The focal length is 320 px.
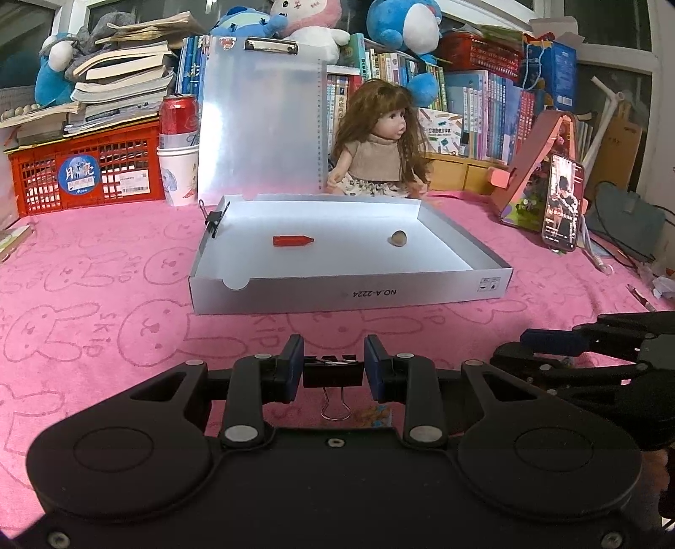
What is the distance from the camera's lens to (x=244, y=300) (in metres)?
0.234

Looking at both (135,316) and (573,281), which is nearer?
(135,316)

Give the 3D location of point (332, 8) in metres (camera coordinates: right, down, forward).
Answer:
(-0.008, -0.549, 0.505)

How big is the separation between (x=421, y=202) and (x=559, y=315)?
267mm

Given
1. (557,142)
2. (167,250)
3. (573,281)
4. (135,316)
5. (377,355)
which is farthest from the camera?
(557,142)

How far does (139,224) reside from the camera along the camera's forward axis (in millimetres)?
387

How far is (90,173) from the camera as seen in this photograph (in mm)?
433

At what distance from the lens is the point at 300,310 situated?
9.82 inches

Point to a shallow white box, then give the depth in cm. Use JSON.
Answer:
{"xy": [350, 292], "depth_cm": 25.1}

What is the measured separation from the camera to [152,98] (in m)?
0.404

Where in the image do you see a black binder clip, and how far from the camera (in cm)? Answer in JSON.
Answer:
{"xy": [333, 374], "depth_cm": 12.6}

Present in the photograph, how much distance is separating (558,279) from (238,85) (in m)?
0.582

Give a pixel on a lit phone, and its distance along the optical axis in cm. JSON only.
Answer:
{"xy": [563, 203], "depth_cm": 43.1}

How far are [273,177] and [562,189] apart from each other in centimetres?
50.0

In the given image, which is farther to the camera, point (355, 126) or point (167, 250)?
point (355, 126)

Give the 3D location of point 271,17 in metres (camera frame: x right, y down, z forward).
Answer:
(-0.126, -0.486, 0.465)

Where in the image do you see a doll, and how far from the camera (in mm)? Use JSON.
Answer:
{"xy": [380, 148], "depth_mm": 518}

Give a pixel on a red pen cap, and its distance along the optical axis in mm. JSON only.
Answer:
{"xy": [292, 241], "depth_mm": 348}

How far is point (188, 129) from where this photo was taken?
41.2 cm

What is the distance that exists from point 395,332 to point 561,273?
314 mm

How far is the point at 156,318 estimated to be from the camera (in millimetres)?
222

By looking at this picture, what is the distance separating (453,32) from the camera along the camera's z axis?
1.899 feet

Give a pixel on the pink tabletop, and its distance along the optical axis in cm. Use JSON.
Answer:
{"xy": [106, 304], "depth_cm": 22.5}
